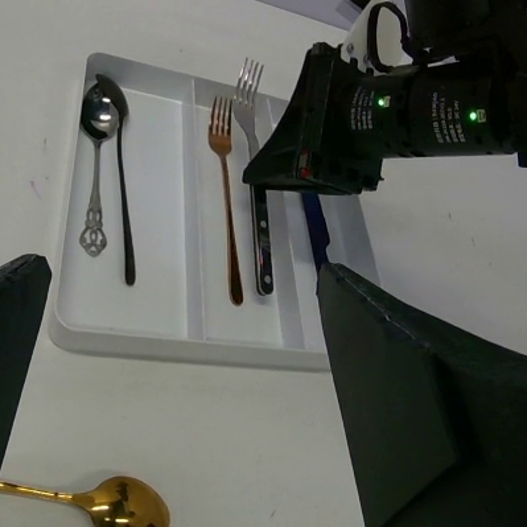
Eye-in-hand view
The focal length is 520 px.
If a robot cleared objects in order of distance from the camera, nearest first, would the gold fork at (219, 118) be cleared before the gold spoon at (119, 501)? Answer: no
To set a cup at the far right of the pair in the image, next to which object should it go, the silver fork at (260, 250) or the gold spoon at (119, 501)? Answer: the silver fork
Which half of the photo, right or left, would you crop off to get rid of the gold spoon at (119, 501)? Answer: left
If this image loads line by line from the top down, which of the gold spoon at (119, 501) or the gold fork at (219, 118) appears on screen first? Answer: the gold fork
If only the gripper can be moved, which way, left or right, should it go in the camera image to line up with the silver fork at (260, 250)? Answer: right
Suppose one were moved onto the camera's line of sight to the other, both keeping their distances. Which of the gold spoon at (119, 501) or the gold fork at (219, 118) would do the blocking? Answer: the gold spoon
